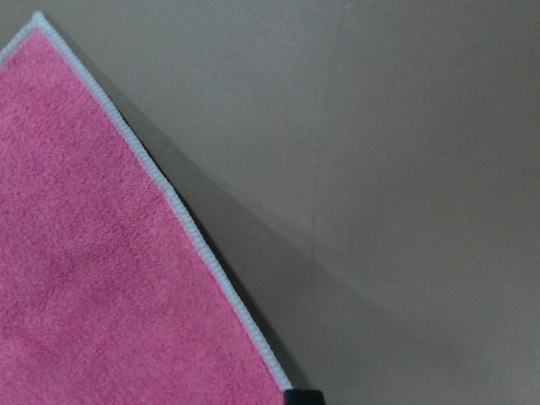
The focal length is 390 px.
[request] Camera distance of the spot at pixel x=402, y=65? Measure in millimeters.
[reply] 178 millimeters
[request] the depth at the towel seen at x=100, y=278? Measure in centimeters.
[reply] 20.0 centimeters
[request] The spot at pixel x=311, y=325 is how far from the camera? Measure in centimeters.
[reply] 19.4 centimeters
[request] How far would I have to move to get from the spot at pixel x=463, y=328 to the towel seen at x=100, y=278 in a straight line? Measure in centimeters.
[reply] 17.9 centimeters
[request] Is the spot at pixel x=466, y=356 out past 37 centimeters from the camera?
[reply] no
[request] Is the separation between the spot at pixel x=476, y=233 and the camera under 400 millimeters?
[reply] yes
